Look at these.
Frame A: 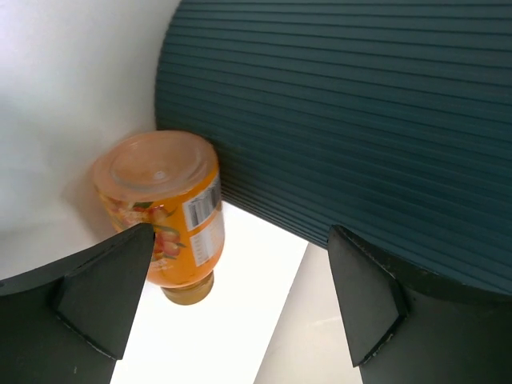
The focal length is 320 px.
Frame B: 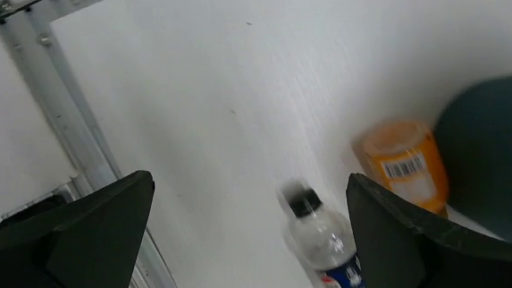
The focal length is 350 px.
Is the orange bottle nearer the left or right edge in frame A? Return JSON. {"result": "left"}
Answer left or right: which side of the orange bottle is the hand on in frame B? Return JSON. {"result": "left"}
